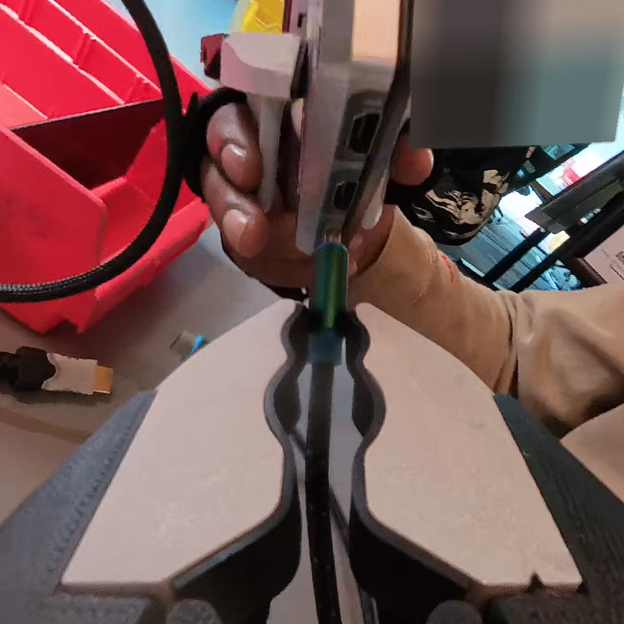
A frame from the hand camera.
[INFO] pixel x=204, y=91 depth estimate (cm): 39.7
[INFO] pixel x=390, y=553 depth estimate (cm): 6.7
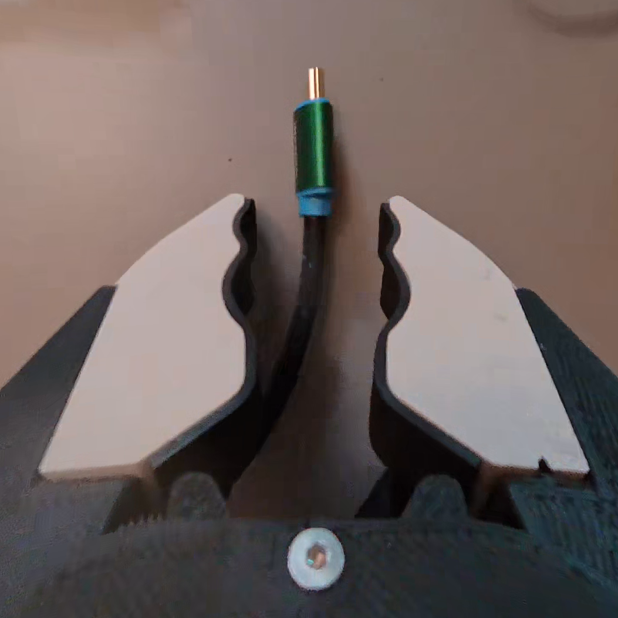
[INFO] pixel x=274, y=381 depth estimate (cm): 14.9
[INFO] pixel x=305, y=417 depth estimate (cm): 15.4
